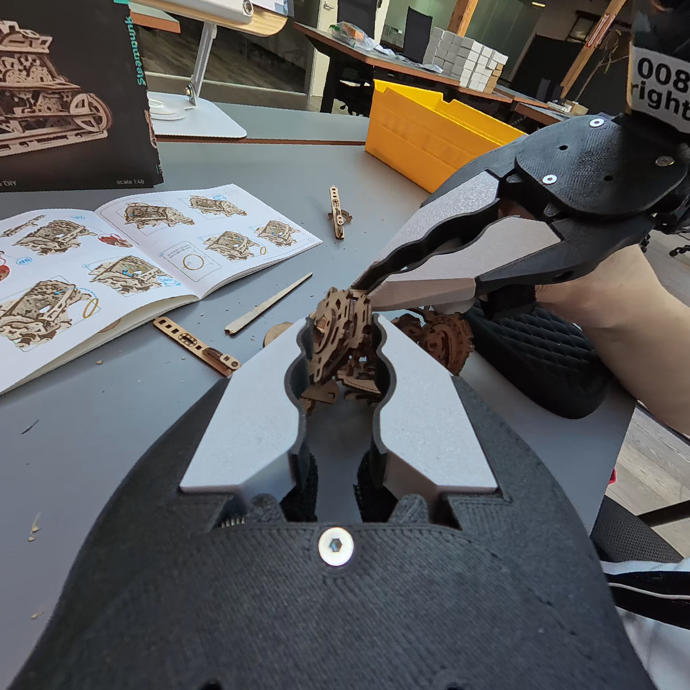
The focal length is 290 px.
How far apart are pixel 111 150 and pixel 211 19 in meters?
0.222

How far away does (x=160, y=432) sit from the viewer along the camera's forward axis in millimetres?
158

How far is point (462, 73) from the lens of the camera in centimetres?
243.9

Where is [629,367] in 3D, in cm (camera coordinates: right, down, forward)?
(24.7, 2.0, 25.2)

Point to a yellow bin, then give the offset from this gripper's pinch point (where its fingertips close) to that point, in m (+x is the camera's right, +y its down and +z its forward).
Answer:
(422, 138), offset (0.126, -0.321, 0.317)

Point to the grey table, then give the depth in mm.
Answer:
(93, 429), 151 mm

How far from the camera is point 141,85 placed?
247mm

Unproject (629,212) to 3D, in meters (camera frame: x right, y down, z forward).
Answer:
(0.122, -0.057, 0.124)

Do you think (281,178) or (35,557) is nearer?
(35,557)

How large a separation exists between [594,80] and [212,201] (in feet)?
25.203

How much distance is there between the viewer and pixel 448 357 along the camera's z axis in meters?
0.169

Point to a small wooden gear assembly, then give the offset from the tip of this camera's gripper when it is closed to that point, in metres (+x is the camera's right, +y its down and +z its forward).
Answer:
(336,337), offset (-0.003, 0.011, -0.017)

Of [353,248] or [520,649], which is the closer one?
[520,649]

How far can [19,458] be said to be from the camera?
0.445 ft

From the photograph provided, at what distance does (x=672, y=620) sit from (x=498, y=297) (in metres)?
0.182

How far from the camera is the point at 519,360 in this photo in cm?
24.5

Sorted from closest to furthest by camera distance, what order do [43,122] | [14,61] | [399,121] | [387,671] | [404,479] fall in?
1. [387,671]
2. [404,479]
3. [14,61]
4. [43,122]
5. [399,121]

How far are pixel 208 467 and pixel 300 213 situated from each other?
33.7 centimetres

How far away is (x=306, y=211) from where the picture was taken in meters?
0.355

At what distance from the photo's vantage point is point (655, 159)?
0.130m
